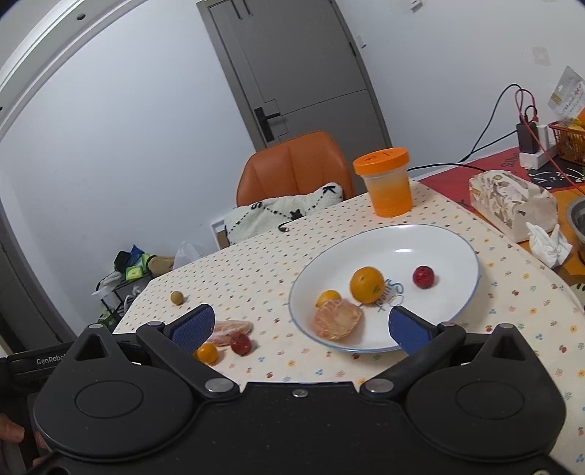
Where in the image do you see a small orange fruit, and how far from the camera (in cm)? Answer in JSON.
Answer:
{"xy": [328, 296], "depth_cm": 29.5}

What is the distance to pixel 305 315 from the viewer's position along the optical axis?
280 mm

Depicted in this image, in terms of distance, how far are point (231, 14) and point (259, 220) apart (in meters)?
1.503

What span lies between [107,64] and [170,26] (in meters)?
0.554

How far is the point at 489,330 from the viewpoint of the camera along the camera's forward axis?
194 mm

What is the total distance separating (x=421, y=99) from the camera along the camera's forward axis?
113.2 cm

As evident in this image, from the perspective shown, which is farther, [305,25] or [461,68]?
[305,25]

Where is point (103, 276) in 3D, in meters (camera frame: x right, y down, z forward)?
(-1.702, 0.297, 1.904)

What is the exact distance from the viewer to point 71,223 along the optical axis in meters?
1.696

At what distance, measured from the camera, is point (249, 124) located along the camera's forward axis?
1.626 metres

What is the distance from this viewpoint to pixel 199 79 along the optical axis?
1.476 metres

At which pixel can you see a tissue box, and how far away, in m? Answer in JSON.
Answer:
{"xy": [512, 204], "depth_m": 0.255}

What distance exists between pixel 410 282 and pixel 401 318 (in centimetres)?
19.7

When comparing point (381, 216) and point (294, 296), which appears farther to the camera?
point (381, 216)

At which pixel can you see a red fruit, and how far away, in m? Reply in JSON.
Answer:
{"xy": [423, 276], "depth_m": 0.268}

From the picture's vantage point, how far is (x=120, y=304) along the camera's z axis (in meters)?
1.874

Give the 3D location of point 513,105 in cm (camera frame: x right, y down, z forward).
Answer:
(67.9, -43.5, 59.0)

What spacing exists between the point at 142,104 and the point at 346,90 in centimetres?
140.0

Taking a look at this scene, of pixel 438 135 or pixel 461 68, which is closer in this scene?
pixel 461 68

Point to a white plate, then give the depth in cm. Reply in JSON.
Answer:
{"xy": [453, 241], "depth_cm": 27.6}

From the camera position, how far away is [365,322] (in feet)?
0.880
